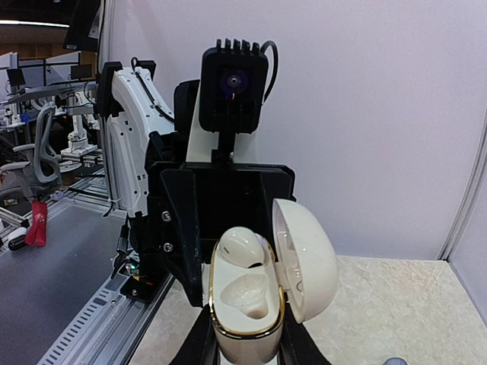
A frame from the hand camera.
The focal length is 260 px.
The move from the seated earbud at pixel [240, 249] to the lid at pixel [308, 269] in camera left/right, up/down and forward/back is 18 mm right, 1 mm down and 18 mm back.
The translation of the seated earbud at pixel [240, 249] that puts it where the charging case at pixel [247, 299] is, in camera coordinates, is 2 mm right, 12 mm down and 13 mm back.
